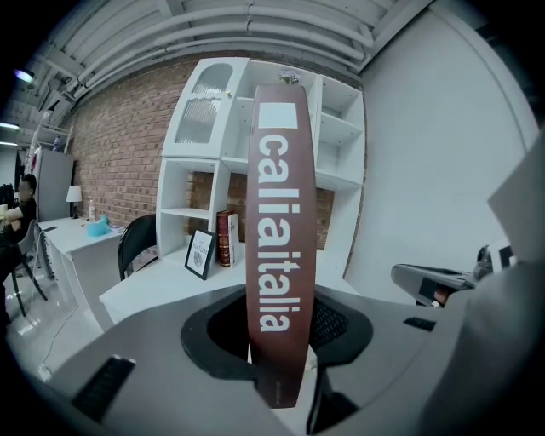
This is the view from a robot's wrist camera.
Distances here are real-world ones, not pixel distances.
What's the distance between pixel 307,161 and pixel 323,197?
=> 0.906 m
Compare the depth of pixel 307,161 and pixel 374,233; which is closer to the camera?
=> pixel 307,161
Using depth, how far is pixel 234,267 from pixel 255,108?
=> 0.673 m
